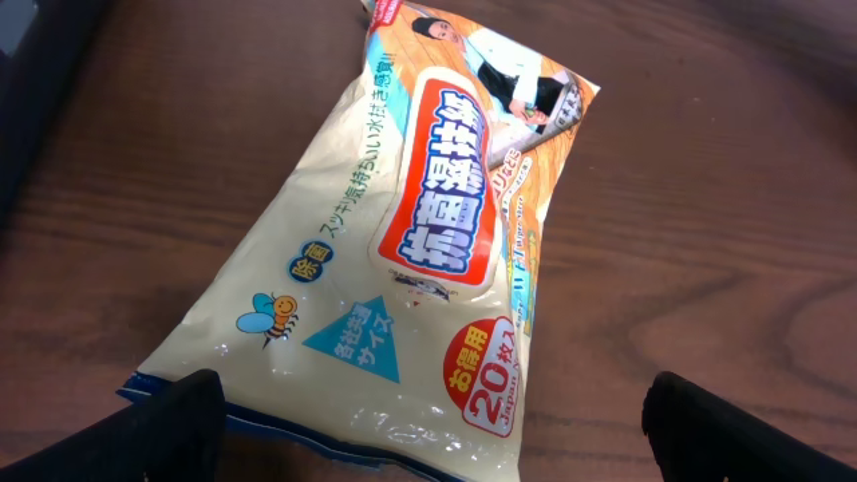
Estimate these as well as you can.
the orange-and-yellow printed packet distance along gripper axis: 2.0 in
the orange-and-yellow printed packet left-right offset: left: 1.0 in
